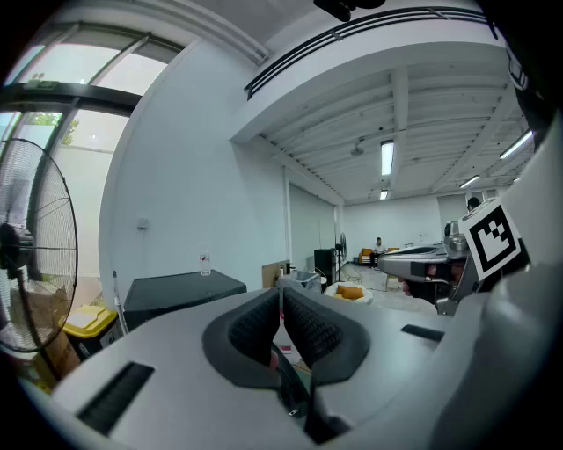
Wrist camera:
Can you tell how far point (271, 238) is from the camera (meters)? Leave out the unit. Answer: 2.10
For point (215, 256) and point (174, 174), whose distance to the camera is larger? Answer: point (215, 256)
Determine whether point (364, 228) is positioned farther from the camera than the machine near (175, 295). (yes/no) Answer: Yes.
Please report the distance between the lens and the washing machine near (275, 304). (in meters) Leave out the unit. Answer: Washing machine not found.
